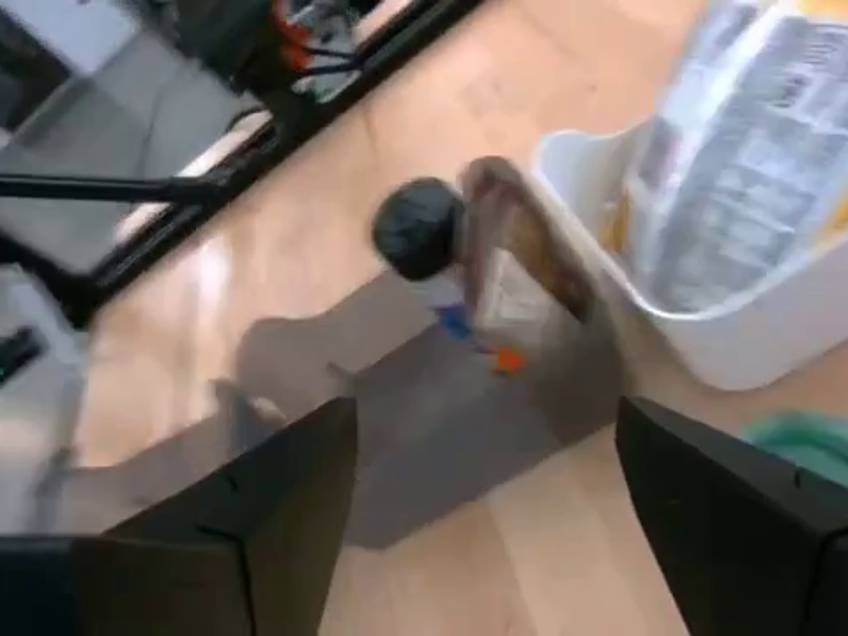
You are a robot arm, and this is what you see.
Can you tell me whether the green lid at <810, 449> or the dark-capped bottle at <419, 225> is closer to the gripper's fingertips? The green lid.
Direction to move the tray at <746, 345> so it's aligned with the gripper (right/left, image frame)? Left.
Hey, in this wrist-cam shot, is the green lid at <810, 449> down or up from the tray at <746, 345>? Down.
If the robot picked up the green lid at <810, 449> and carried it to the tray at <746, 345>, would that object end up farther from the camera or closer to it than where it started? Farther.
